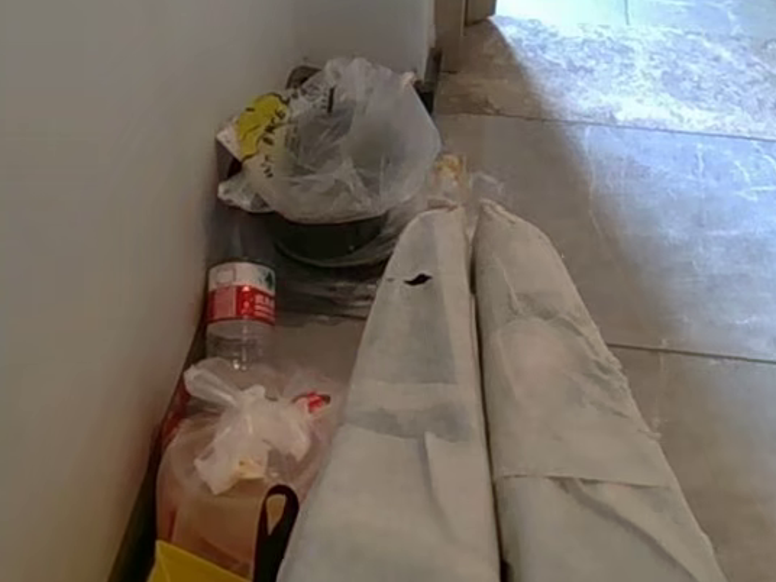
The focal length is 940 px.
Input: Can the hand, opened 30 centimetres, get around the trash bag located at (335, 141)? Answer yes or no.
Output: Yes.
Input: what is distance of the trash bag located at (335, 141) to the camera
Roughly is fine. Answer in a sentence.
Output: The trash bag located at (335, 141) has a depth from the camera of 91 centimetres.
